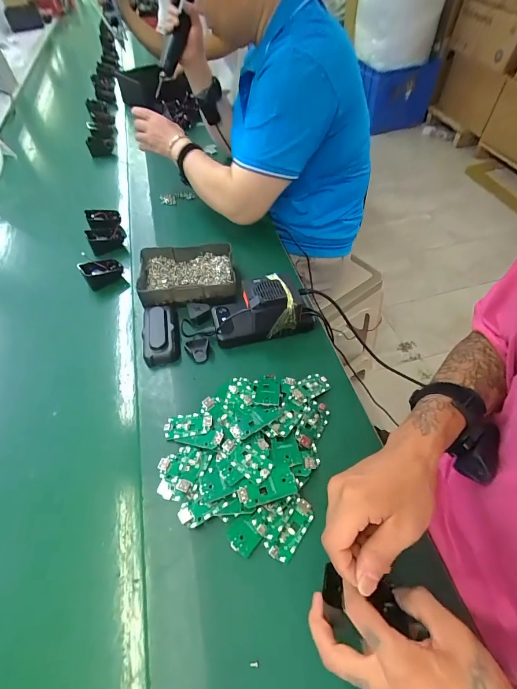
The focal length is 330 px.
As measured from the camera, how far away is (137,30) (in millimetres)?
1415

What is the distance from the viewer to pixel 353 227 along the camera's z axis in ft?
2.503

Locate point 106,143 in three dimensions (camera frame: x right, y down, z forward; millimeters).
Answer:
(-449, -594, 976)

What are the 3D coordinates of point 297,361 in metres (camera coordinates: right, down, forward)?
(0.059, 0.026, 0.498)

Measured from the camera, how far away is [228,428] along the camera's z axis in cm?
41.5

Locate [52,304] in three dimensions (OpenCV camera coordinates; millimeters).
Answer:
(-387, -76, 620)

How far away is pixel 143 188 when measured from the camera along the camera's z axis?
829 mm

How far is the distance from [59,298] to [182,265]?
9.64 inches

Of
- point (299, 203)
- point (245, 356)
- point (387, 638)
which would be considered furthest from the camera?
point (299, 203)

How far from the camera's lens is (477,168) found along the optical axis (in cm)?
225.9

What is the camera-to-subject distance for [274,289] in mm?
471

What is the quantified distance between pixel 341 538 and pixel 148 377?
1.100 feet

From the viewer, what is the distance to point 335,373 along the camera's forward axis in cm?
48.5

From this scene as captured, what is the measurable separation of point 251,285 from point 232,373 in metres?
0.129

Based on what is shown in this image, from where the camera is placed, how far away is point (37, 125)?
4.598 ft

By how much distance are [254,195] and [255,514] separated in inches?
21.17

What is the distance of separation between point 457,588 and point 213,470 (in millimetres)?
306

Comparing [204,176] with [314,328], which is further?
[204,176]

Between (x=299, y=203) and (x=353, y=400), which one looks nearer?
(x=353, y=400)

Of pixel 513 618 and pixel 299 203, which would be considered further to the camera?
pixel 299 203

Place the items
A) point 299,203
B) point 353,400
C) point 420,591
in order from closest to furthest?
point 420,591 < point 353,400 < point 299,203

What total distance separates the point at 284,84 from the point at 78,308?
21.05 inches

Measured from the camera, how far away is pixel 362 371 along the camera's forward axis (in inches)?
47.64
